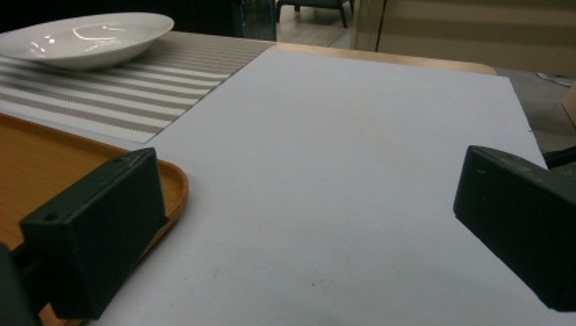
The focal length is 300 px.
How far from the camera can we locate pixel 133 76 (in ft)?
1.187

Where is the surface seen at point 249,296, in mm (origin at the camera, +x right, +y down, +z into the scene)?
(-18, 65, 142)

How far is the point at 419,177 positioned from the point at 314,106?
128 mm

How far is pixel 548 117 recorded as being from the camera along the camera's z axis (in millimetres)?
1631

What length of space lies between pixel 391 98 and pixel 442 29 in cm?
128.2

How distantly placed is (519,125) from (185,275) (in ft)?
0.968

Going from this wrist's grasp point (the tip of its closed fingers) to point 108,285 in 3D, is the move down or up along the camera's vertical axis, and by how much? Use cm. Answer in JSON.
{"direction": "down", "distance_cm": 2.1}

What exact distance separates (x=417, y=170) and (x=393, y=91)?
13.3 centimetres

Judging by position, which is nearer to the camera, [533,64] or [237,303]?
[237,303]

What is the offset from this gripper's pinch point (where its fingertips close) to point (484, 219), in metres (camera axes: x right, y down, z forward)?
(0.038, 0.007, -0.043)

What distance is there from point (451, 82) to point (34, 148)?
412 mm

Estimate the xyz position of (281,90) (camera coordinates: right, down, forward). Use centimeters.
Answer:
(-0.6, -7.9, 32.4)

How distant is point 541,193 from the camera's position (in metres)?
0.056

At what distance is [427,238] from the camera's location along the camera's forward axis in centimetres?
16.7

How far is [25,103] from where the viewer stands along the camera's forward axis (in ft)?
1.021

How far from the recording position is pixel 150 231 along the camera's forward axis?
0.267 feet

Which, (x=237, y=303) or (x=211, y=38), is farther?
(x=211, y=38)

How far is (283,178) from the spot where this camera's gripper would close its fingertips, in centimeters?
9.9

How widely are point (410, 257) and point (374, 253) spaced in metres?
0.019

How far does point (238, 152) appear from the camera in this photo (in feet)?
0.774

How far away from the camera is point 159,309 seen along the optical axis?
0.455ft

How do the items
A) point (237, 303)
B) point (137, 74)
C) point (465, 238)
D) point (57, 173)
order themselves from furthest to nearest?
point (137, 74)
point (57, 173)
point (465, 238)
point (237, 303)

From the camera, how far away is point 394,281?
0.147 m

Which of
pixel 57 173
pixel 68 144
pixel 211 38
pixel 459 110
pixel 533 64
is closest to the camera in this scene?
pixel 57 173

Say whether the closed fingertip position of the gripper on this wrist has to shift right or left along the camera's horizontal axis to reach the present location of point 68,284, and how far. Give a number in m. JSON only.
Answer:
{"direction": "left", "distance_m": 0.052}

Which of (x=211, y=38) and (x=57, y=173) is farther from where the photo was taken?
(x=211, y=38)

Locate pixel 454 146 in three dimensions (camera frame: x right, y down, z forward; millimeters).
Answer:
(135, -13, 237)
